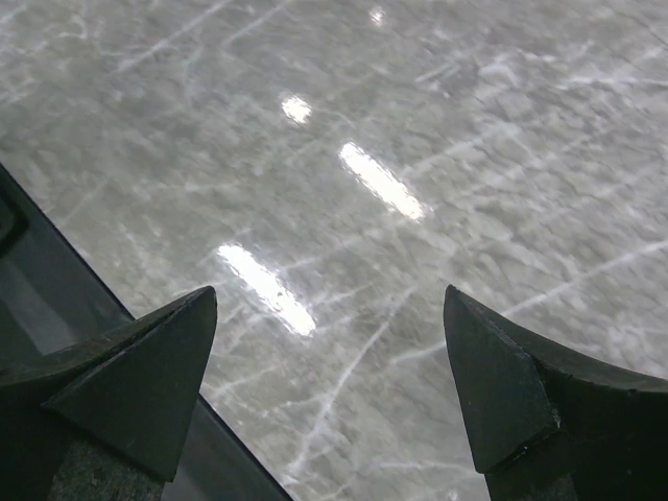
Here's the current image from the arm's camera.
Now determine: the surface at <109, 392> or the surface at <256, 53>, which is farther from the camera? Tell me briefly.
Probably the surface at <256, 53>.
The surface at <42, 222> from the surface at <256, 53>, distance (cm)? Tell me briefly.
Estimated: 20.4 cm.
Could you tell me how far apart the surface at <109, 392> and the surface at <482, 147> really are (cm)? Tell me briefly.
Looks like 24.0 cm.
Depth of the surface at <240, 402> from the viewer (cm)? Tell me briefly.
Depth: 26.5 cm.
How far would I have to move to get from the surface at <240, 402> to the surface at <550, 115> in a straight line (cm)? Tell me briefly.
approx 26.7 cm
What depth would a depth sensor at the camera report for the surface at <42, 222> (cm)? Tell me briefly.
Around 30.6 cm.
Find the depth of the surface at <550, 115>. Measure in cm. Answer in a sentence.
I'd estimate 25.3 cm.
